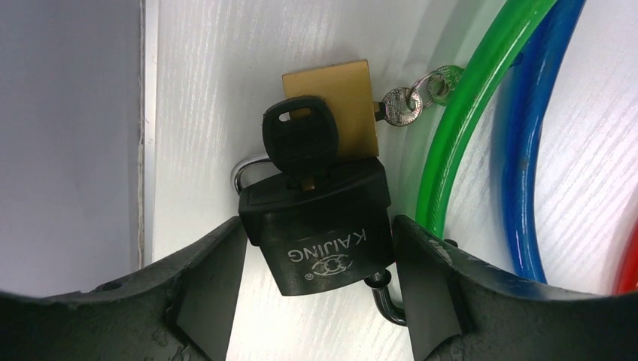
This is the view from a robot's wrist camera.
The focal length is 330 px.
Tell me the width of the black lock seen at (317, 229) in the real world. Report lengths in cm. 5.4 centimeters.
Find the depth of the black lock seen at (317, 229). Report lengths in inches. 4.7 inches.
